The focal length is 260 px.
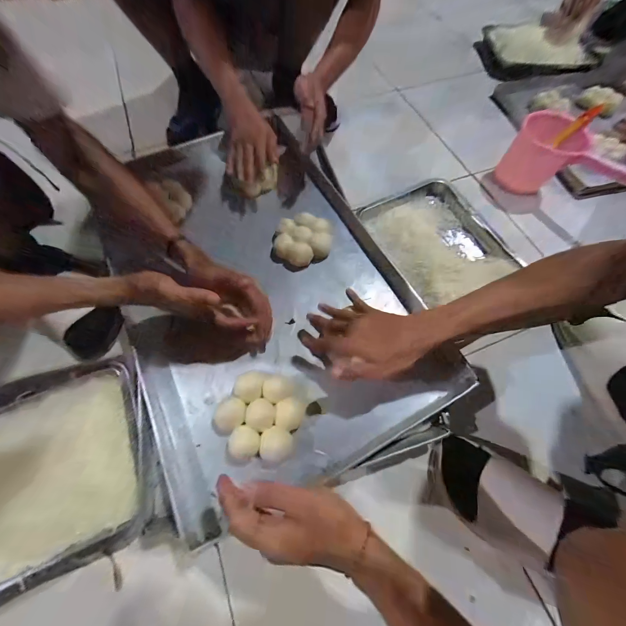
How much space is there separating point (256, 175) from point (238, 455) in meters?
0.510

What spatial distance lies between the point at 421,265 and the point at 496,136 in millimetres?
833

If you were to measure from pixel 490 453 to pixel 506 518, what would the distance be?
0.081 meters

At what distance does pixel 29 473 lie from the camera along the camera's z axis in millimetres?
348

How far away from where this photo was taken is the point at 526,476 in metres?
0.382

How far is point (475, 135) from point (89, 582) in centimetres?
147.5

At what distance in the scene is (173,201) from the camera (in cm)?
50.8

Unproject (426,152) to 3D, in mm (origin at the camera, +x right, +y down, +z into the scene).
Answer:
(472, -667, 1095)

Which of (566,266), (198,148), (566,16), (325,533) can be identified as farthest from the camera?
(566,16)

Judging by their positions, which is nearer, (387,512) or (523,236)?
(387,512)

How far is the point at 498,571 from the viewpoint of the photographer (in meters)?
0.376

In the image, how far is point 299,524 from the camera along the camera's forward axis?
23.3cm

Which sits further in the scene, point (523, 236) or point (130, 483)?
point (523, 236)

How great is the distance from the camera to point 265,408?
1.253ft

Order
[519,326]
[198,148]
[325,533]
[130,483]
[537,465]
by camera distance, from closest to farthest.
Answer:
[325,533] < [519,326] < [130,483] < [537,465] < [198,148]

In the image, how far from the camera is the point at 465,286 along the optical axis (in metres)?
0.478

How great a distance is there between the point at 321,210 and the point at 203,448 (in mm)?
497

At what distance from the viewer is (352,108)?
2.916 feet

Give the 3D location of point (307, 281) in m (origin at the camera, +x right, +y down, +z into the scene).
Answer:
(-0.011, -0.058, 0.485)

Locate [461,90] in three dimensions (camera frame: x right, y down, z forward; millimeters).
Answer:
(471, -703, 831)

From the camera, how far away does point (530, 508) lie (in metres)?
0.355

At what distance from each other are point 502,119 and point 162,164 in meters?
1.082

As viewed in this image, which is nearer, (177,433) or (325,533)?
(325,533)
